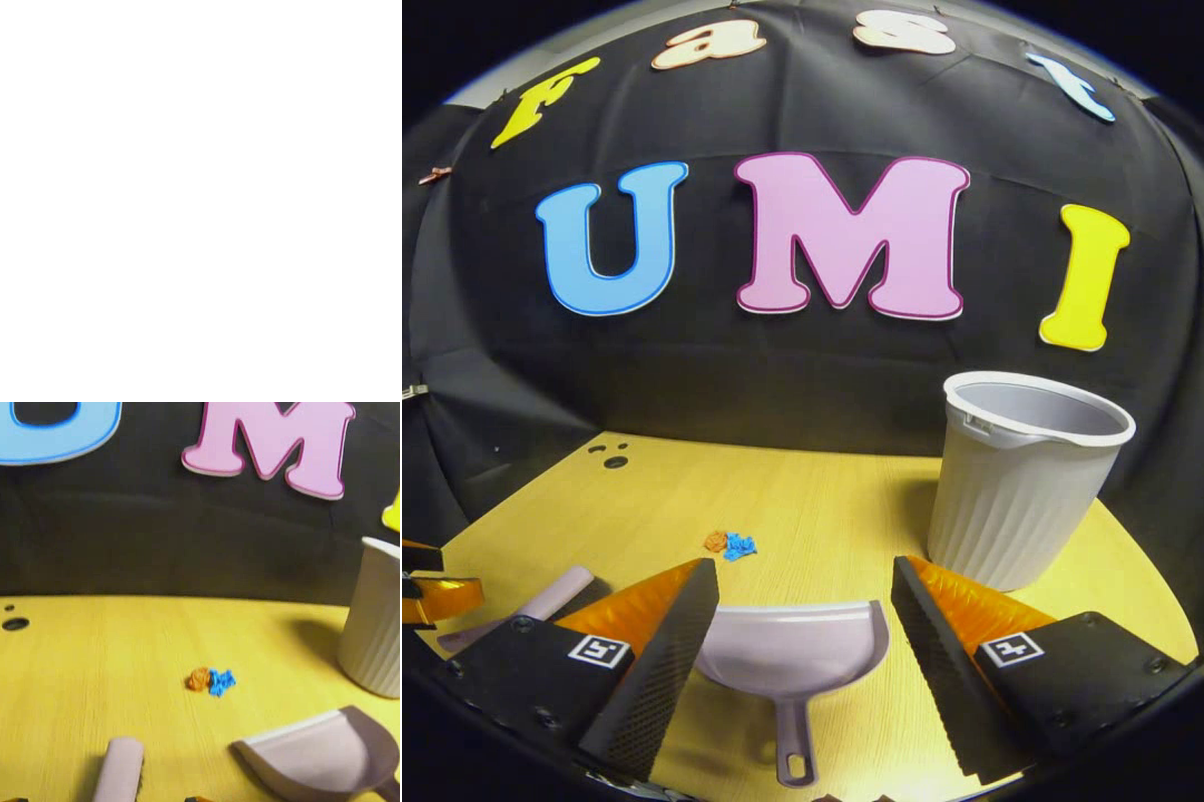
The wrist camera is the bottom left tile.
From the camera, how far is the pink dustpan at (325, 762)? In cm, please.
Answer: about 31.9 cm
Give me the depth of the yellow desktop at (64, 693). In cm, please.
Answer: about 37.5 cm
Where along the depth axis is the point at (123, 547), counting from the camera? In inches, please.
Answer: about 23.1 in
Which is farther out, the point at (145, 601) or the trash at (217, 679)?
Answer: the point at (145, 601)
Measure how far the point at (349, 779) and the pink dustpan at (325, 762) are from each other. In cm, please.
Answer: about 4.1 cm
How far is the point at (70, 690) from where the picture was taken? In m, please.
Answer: about 0.383 m
